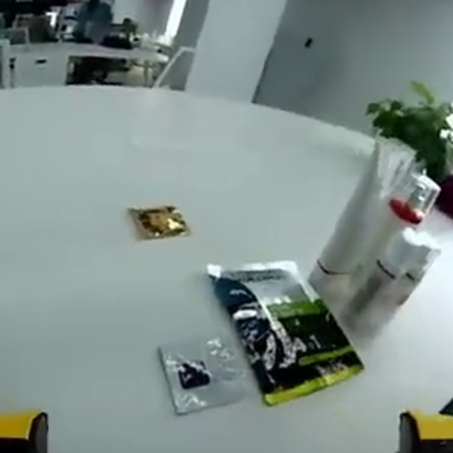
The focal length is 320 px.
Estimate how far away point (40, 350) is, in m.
0.217
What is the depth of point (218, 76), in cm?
258.9
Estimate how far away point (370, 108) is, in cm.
89.6
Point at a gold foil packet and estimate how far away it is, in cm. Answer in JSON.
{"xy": [156, 223], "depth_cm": 37.8}
